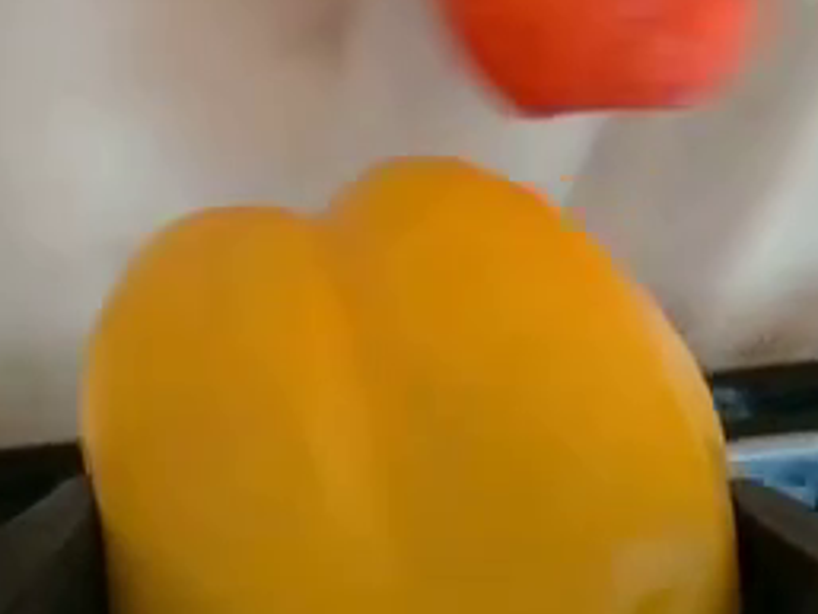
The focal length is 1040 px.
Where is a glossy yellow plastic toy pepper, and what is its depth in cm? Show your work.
Location: (399, 491)
Opposite edges: (111, 582), (729, 501)
Size in pixels = √((729 − 111)² + (582 − 501)²) = 623 px
Actual size ≈ 5.5 cm
Distance from the camera = focal length × actual size / size in pixels = 1040 × 5.5 / 623 = 9.2 cm
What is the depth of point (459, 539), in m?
0.085
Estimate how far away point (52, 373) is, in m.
0.195
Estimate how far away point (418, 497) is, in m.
0.085
